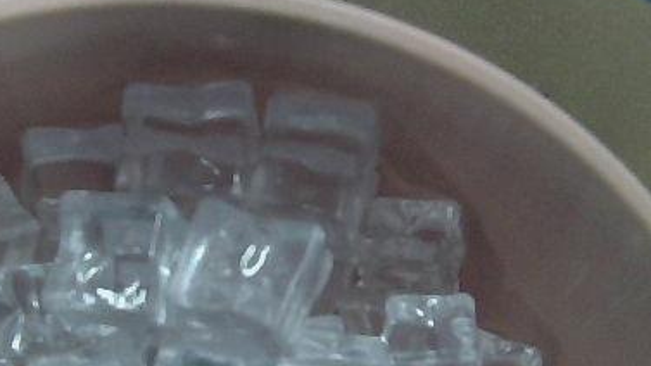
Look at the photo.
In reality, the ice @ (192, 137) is 2.4 centimetres wide.
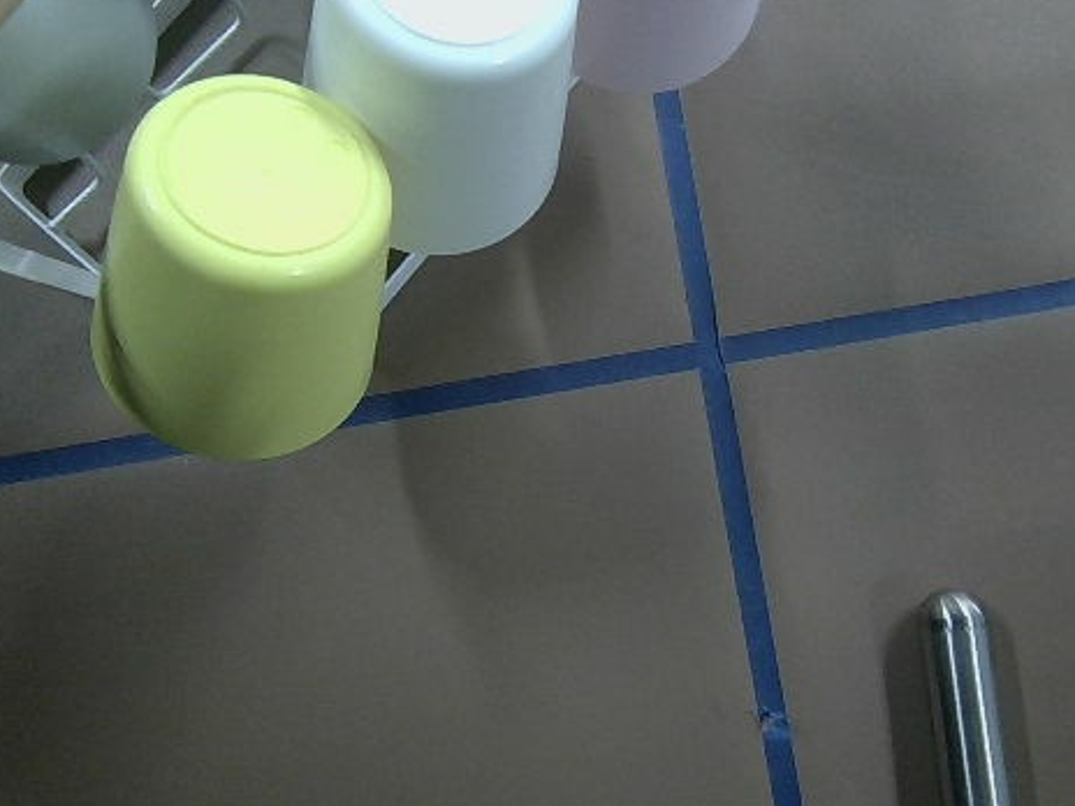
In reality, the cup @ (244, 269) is 6.1 centimetres wide.
